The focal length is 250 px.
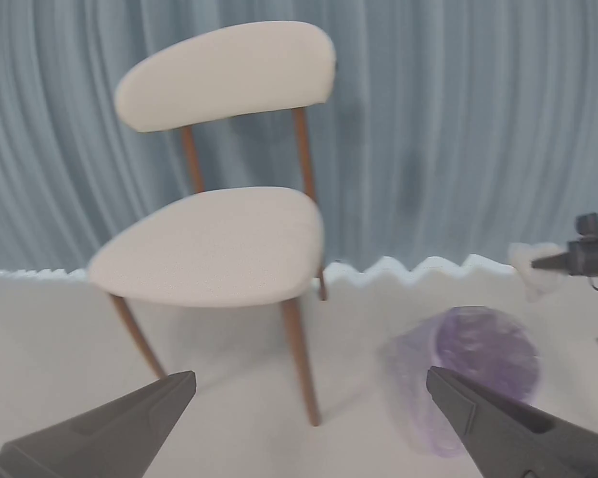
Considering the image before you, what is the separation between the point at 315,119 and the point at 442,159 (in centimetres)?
40.9

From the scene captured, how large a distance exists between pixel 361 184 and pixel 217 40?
524 mm

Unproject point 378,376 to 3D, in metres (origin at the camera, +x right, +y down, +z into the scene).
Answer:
(0.206, 0.355, 0.573)

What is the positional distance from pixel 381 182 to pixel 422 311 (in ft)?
1.445

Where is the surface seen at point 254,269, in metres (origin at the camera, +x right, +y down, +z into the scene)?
(-0.055, 0.037, 0.302)

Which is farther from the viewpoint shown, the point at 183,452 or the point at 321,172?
the point at 321,172

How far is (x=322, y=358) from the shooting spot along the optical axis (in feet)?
2.107

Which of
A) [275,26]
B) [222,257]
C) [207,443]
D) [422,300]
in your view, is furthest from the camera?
[422,300]

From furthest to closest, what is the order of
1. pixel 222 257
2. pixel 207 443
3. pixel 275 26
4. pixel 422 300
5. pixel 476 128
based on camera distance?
pixel 422 300
pixel 476 128
pixel 207 443
pixel 275 26
pixel 222 257

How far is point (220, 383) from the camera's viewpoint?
0.594 metres

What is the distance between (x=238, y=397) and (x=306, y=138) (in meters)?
0.658

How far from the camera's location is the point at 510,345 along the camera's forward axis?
0.354 meters

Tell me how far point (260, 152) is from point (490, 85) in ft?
2.387

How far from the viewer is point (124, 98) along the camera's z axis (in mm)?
434

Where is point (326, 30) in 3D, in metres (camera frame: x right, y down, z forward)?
(0.068, -0.552, 0.544)

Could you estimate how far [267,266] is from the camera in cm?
30.4

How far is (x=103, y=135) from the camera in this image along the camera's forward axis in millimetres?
693

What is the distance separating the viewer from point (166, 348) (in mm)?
697

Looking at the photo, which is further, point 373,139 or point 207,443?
point 373,139

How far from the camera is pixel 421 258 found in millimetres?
870

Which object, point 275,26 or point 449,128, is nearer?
point 275,26

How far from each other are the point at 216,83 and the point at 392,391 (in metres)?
0.811

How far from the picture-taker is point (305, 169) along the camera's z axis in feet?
1.949
